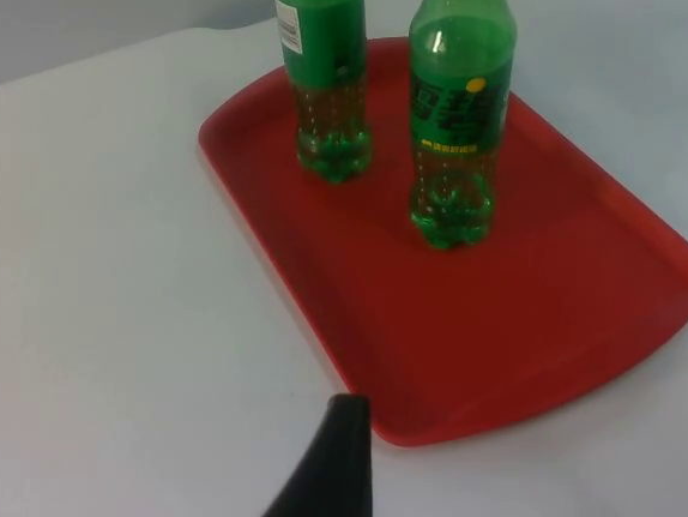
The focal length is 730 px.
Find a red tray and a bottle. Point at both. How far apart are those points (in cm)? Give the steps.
Red tray: at (462, 342), depth ≈ 48.0 cm
Bottle: at (462, 28), depth ≈ 40.4 cm
Offset in the image plane ≈ 18.3 cm
Depth offset = 48.0 − 40.4 = 7.6 cm
Straight-line distance = √(offset in the image plane² + depth offset²) = √(18.3² + 7.6²) = 19.8 cm
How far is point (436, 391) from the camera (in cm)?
45.7
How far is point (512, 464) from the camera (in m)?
0.42
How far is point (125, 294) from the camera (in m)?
0.53
